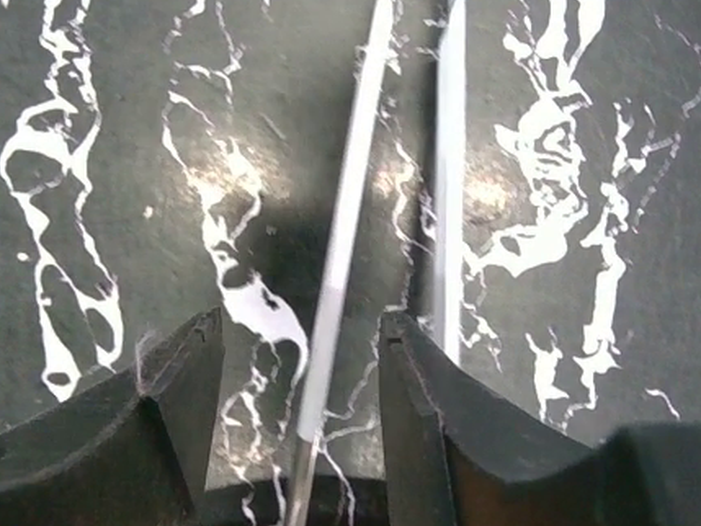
- measured depth of the spot at column 174, row 172: 202 mm
- camera-to-spot at column 74, row 432 distance: 83 mm
- point-to-point distance the spot at column 74, row 432–the spot at column 174, row 172: 129 mm
- distance camera to the spot at column 675, row 126: 205 mm
- sensor-to-spot at column 541, row 270 distance: 210 mm
- measured distance the spot at column 541, row 270 to the spot at column 389, row 218: 47 mm
